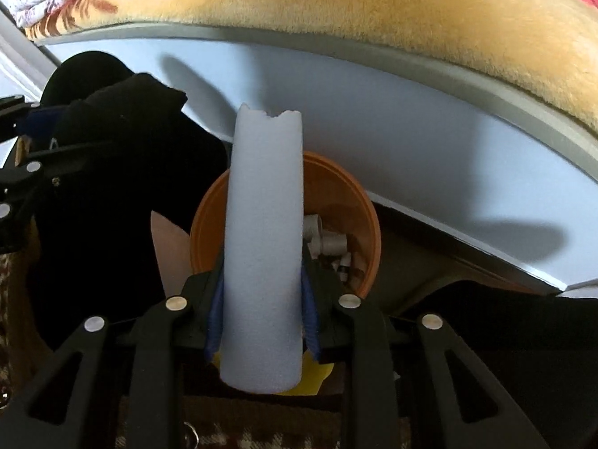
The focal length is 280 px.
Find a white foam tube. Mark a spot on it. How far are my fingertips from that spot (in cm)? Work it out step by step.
Where the fingertips would meet: at (265, 260), depth ≈ 12.9 cm
White foam tube: at (262, 343), depth ≈ 8.3 cm
Forward = object depth - fingertip depth = 8.3 - 12.9 = -4.6 cm
Right of the fingertips ≈ -0.2 cm
Down from the fingertips ≈ 1.8 cm
Total distance = √(forward² + right² + down²) = √((-4.6)² + (-0.2)² + 1.8²) = 4.9 cm
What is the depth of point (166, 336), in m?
0.063
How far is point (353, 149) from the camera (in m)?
0.366
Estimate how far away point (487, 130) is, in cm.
17.9
